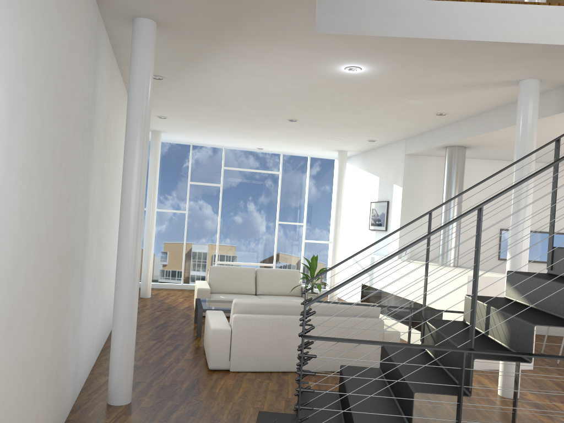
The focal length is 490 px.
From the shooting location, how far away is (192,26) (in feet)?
10.2

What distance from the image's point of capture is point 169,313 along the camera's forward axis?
5.99 meters

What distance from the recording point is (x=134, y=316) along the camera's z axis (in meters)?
3.06

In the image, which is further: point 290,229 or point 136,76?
point 290,229

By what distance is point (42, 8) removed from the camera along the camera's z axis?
1.75m

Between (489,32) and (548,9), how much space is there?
15.0 inches

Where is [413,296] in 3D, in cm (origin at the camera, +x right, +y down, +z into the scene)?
(142, 78, 528)

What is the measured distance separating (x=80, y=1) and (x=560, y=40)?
9.07ft

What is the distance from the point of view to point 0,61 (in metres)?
1.38

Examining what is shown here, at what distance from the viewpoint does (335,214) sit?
7.67 m

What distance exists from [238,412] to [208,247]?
17.6 feet

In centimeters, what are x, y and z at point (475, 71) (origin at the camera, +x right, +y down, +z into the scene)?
(142, -112, 358)

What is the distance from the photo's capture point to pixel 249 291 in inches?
257

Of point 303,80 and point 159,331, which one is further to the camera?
point 159,331

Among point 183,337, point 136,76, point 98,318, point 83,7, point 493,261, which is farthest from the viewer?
point 493,261

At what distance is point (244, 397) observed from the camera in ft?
10.8

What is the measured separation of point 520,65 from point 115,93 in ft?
10.1

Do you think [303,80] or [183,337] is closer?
[303,80]

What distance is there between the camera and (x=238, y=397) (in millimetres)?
3302

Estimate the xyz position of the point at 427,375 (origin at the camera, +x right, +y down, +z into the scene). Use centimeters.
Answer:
(71, 74, 239)

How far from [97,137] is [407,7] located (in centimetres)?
215

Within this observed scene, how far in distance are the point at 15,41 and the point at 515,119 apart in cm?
404

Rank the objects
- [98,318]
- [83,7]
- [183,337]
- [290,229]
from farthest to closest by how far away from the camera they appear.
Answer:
1. [290,229]
2. [183,337]
3. [98,318]
4. [83,7]
